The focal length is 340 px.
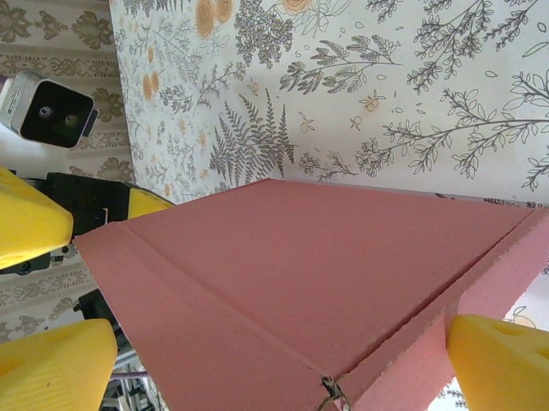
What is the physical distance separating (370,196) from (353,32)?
0.357ft

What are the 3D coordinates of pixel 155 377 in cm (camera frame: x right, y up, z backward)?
(-2.8, -4.0, -7.8)

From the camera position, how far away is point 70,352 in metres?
0.07

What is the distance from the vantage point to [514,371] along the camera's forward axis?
6.9 centimetres

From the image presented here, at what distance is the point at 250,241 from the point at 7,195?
4.40 inches

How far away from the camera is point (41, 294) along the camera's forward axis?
0.66 metres

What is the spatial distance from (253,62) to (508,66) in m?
0.20

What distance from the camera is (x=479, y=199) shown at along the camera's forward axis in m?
0.17

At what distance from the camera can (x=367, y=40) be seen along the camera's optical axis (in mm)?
204

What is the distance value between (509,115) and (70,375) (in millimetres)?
192

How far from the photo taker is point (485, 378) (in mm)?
79

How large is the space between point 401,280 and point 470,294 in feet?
0.06

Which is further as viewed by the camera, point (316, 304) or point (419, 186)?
point (419, 186)

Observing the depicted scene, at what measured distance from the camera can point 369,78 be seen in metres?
0.21

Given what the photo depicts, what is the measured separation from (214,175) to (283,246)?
275 millimetres

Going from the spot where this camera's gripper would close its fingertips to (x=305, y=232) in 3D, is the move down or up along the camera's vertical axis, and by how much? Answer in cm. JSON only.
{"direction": "up", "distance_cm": 2.4}

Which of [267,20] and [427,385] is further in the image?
[267,20]

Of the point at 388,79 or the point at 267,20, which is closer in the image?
the point at 388,79

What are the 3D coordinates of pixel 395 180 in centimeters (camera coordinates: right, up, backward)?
(7.4, 1.6, -20.8)

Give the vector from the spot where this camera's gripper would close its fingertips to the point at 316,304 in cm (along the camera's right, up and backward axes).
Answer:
(1.0, 0.7, -0.2)

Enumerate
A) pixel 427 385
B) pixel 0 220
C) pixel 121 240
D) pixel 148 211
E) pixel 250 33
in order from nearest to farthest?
pixel 427 385, pixel 0 220, pixel 121 240, pixel 148 211, pixel 250 33

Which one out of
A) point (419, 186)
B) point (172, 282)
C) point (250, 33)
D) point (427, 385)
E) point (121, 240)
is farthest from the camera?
point (250, 33)

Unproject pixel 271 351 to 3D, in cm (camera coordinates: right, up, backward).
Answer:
(-0.1, -3.5, -8.1)

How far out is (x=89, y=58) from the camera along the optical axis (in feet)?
2.15

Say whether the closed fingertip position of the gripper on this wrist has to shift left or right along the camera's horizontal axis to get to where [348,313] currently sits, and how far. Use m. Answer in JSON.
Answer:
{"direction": "right", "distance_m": 0.018}

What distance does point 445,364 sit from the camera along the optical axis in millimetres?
95

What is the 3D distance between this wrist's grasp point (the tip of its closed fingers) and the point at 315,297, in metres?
0.01
